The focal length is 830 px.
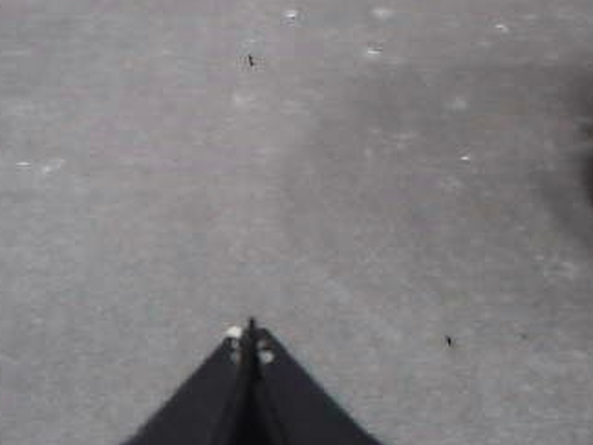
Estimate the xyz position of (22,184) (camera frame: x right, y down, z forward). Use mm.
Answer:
(-128, -18, 381)

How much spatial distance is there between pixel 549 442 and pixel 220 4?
0.40 meters

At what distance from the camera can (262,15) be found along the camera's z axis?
559 millimetres

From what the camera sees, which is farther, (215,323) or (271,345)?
(215,323)

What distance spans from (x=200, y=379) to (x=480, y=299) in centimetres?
23.3

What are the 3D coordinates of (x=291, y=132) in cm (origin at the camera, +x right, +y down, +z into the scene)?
(-0.2, -4.7, 42.9)

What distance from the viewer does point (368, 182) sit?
394mm

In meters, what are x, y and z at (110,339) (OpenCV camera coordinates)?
(-0.068, 0.043, 0.301)

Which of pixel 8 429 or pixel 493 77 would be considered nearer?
pixel 8 429

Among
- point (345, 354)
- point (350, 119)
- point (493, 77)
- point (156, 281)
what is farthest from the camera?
point (493, 77)

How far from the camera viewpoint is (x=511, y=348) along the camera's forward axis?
1.006 feet

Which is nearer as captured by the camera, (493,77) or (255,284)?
(255,284)

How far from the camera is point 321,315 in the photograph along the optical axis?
0.32 meters

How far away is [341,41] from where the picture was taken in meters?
0.53

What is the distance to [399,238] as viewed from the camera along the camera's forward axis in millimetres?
358

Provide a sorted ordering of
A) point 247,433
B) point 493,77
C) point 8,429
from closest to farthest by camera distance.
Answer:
point 247,433, point 8,429, point 493,77

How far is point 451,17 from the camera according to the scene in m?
0.57

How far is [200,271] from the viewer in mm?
335

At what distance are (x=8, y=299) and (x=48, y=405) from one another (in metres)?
0.06

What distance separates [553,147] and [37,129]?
0.26m

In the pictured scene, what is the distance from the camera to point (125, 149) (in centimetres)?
41.1

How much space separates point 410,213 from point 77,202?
150mm

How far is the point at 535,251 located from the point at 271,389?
26.7 cm
